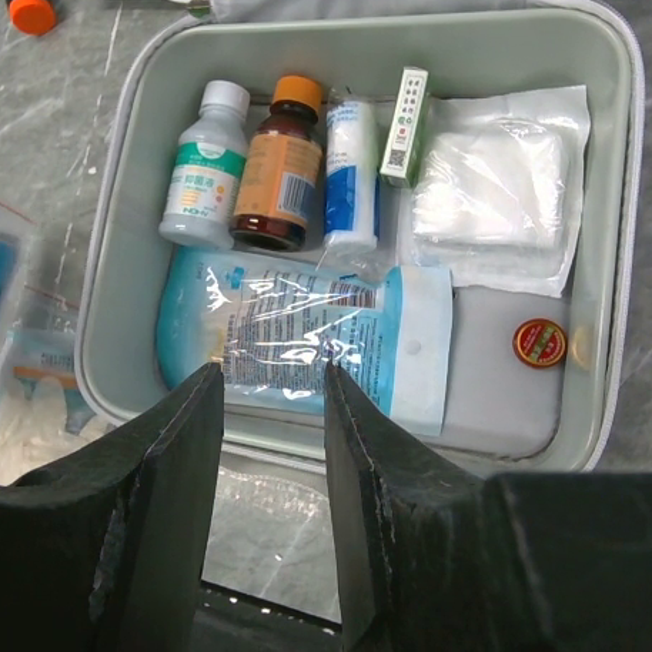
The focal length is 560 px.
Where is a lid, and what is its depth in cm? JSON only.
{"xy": [228, 94], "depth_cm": 34.0}
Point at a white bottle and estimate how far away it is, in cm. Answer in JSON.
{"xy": [206, 177], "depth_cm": 32.5}
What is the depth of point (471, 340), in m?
0.30
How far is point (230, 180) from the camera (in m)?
0.33
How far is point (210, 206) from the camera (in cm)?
32.5
